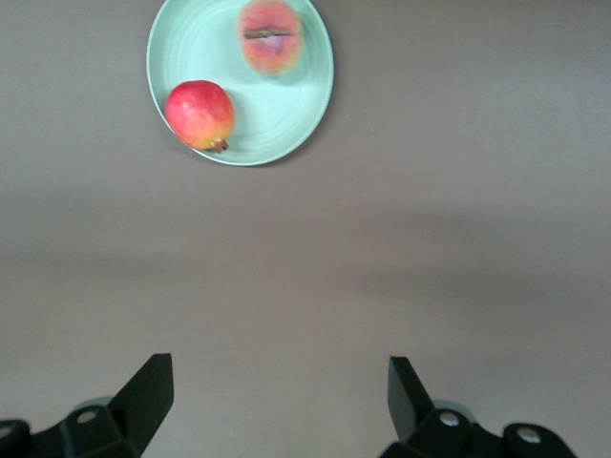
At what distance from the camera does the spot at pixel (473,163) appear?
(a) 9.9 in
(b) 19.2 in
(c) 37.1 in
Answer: b
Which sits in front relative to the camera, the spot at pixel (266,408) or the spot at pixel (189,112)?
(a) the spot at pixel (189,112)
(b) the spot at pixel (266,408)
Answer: a
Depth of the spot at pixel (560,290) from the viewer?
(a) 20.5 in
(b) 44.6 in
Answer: a
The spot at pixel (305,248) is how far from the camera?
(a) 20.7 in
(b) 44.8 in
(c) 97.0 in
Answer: a
